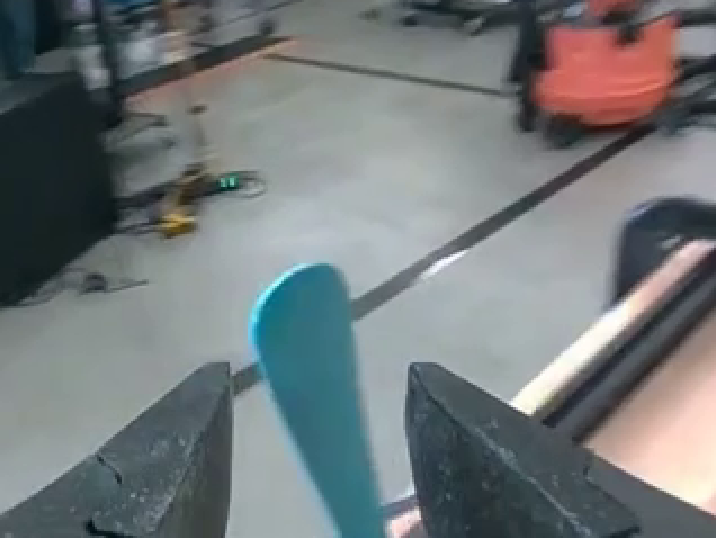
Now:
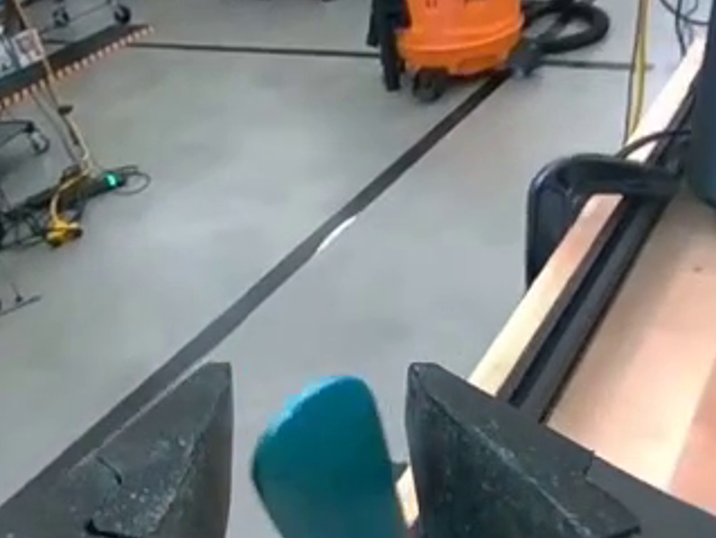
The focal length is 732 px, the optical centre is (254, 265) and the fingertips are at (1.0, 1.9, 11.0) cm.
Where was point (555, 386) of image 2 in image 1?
[601, 410]
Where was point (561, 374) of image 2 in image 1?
[611, 400]
